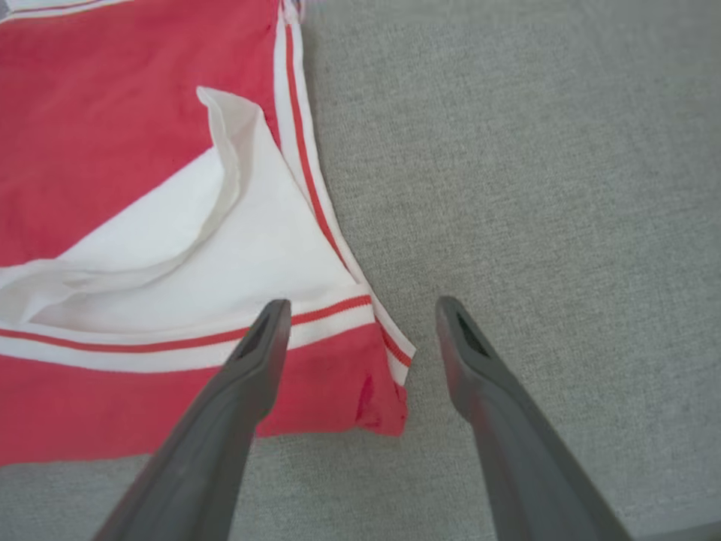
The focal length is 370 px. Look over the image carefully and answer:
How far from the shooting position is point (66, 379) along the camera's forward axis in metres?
0.162

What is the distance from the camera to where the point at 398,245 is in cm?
15.2

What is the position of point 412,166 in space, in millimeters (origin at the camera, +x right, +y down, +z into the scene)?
(22, -44, 158)

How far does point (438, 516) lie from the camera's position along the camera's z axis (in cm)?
13.3

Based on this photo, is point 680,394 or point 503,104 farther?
point 503,104

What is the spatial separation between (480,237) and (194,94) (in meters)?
0.141

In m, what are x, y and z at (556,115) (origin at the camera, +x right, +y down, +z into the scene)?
(0.082, -0.065, 0.155)

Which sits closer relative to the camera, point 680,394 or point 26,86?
point 680,394

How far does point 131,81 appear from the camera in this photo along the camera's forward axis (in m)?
0.181

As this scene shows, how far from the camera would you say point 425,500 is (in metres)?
0.134

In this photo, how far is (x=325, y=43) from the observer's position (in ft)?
0.593

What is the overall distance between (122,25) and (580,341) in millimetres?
255

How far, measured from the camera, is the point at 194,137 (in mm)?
168

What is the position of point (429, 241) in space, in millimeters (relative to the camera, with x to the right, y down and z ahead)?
(28, -12, 150)

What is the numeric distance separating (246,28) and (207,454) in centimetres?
18.8

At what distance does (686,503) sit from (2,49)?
37.2 centimetres

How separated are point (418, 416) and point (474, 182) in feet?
0.318

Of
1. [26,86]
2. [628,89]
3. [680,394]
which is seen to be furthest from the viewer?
[26,86]

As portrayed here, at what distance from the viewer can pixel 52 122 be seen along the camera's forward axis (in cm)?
18.3

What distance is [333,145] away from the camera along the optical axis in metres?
0.166

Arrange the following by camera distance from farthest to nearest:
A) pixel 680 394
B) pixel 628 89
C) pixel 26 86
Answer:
pixel 26 86 → pixel 628 89 → pixel 680 394

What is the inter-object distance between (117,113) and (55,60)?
0.054 meters

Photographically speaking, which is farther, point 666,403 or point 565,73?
point 565,73
